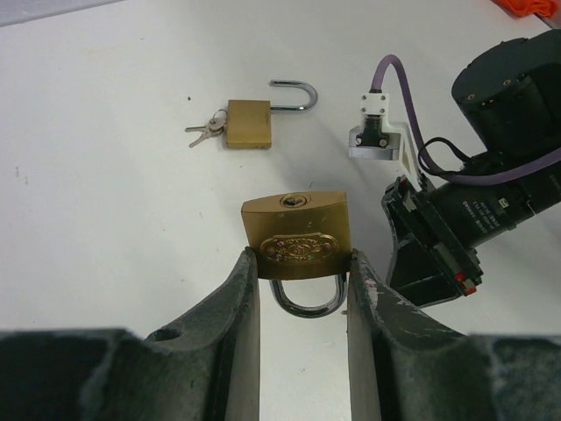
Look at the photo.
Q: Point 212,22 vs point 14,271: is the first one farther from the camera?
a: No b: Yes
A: b
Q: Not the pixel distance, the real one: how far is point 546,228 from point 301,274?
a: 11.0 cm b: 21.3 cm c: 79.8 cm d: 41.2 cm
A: d
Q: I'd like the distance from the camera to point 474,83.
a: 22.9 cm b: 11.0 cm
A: a
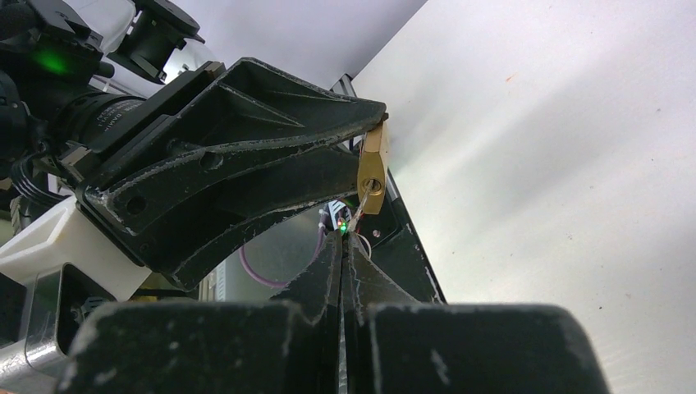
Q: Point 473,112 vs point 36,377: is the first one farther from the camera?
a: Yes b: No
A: a
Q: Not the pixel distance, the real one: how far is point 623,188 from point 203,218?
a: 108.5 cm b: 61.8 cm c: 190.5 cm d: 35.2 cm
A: d
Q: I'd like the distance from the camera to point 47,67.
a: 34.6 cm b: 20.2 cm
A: b
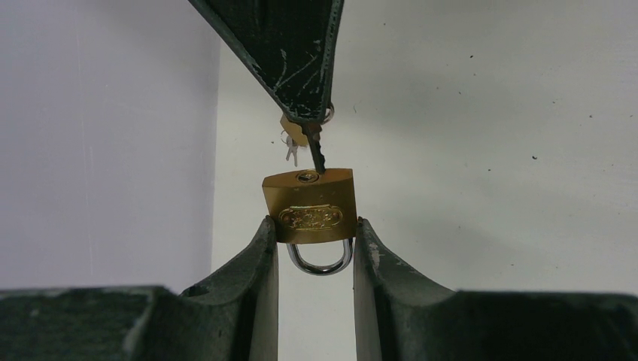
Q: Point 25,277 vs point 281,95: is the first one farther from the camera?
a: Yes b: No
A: a
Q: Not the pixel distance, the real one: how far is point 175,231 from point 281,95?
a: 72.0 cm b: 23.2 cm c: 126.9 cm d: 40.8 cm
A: a
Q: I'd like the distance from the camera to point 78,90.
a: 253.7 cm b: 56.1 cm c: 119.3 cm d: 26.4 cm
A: b
